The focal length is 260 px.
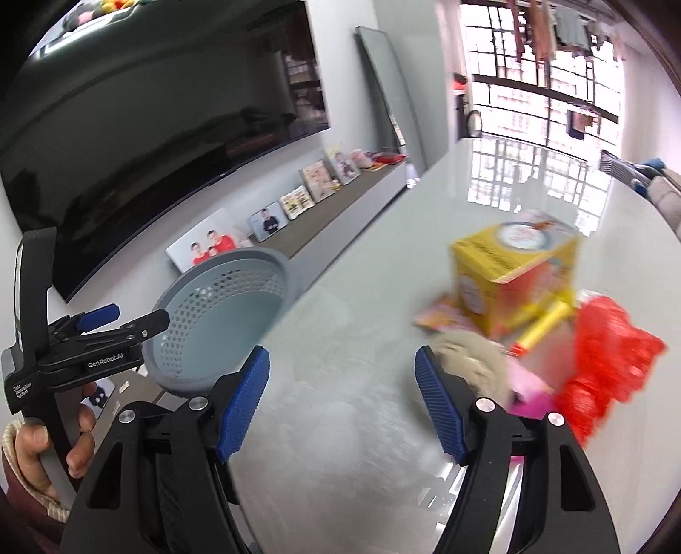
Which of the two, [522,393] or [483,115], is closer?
[522,393]

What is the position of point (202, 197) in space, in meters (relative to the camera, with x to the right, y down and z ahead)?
(-0.546, -0.362, 0.874)

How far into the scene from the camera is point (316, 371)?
21.5 centimetres

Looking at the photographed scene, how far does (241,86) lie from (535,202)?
1.051 metres

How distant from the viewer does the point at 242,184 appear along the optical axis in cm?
100.9

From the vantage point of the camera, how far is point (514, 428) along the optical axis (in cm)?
6.2

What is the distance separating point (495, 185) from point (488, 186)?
0.022 m

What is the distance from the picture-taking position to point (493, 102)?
2.424m

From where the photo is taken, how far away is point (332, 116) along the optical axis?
4.325 feet

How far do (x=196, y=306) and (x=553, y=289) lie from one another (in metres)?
0.519

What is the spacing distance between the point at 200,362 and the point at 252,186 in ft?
2.872

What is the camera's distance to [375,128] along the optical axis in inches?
68.91

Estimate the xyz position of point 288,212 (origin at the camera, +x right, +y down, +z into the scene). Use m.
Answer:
(-0.249, -0.363, 1.159)

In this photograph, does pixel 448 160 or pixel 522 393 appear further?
pixel 448 160

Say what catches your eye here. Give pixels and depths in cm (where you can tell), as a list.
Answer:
- yellow tube (544,326): 17.9 cm
- beige round plush (468,362): 14.6 cm
- red plastic bag (604,366)
- yellow box (510,281): 15.2 cm

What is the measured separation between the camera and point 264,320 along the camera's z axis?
19.59 inches

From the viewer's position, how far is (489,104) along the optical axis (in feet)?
8.111

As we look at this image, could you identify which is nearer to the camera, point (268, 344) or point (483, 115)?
point (268, 344)
